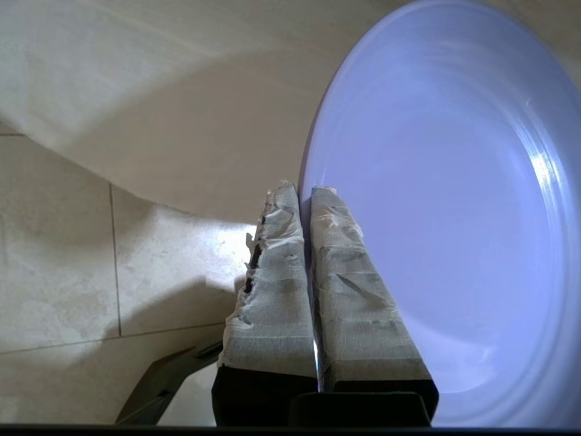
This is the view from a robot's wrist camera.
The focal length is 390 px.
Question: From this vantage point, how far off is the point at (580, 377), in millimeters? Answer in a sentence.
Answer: The distance from the camera to the point at (580, 377) is 193 mm.

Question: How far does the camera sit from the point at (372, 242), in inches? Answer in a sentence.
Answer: The point at (372, 242) appears at a camera distance of 6.4 in.

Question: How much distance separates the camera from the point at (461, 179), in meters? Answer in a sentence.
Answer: The camera is separated from the point at (461, 179) by 0.188 m.

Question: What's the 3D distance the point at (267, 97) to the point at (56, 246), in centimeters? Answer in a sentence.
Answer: The estimated distance from the point at (56, 246) to the point at (267, 97) is 46.4 cm.

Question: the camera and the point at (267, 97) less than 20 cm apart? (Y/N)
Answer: N

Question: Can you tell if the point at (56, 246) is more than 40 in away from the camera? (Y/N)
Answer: N

